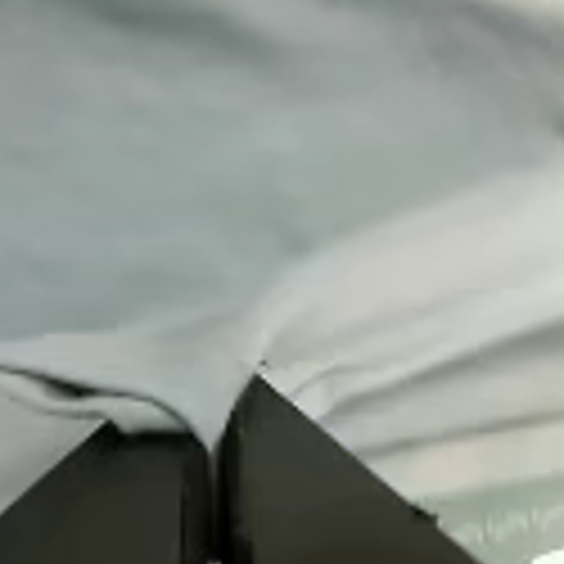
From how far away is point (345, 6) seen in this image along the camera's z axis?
341mm

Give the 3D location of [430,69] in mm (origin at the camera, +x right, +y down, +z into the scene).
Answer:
(52, -74, 377)

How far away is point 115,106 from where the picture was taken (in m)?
0.296

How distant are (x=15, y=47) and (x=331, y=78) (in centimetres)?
11.3

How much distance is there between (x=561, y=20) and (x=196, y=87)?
0.572 feet

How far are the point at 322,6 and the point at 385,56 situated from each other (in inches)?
1.41

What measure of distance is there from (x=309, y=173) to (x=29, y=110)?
10.5cm

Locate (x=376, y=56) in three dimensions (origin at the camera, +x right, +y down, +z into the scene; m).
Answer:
(0.031, -0.075, 0.358)

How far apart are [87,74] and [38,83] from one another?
15 mm

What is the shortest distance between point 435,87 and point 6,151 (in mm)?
168

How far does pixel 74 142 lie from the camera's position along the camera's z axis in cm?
29.0

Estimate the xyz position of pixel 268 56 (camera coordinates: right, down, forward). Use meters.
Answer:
(-0.004, -0.068, 0.325)

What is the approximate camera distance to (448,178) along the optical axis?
0.398 metres

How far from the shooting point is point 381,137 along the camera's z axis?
0.370 metres

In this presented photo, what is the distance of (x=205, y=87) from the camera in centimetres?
31.4

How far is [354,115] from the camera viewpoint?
0.359 meters

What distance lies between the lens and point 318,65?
0.341 m

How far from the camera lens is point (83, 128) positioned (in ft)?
0.953
